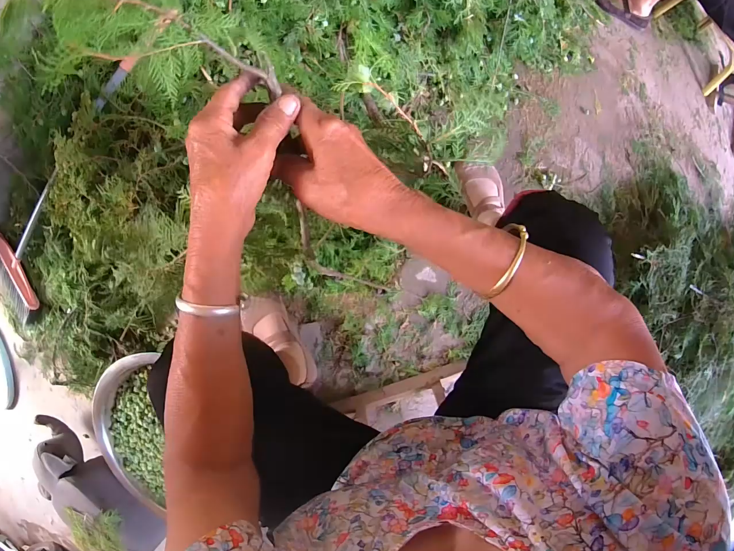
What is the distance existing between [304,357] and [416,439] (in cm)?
35.1

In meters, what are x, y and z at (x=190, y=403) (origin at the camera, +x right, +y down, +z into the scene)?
(-0.126, 0.100, 0.229)

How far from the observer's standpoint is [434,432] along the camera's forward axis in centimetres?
35.1

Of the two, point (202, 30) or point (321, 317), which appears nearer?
point (202, 30)

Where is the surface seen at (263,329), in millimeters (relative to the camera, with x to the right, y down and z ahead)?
(-200, 109, 674)

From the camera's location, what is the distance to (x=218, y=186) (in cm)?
21.4

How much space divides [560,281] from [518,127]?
0.613 metres

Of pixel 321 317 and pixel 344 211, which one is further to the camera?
pixel 321 317

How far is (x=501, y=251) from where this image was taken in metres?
0.232

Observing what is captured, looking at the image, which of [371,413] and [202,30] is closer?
[202,30]

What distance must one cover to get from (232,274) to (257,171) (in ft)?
0.248

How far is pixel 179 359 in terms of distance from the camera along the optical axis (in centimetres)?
23.2

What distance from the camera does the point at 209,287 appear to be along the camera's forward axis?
22.9cm

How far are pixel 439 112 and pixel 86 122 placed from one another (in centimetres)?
69.9

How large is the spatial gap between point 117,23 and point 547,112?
2.738 ft

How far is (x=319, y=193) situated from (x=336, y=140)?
40 millimetres

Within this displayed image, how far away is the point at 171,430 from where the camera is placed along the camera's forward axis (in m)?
0.230

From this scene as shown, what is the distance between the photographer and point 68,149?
0.426 m

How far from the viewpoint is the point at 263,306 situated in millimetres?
683

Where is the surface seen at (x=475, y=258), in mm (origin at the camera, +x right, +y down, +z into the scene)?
(75, -10, 235)

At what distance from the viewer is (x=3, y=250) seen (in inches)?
24.42
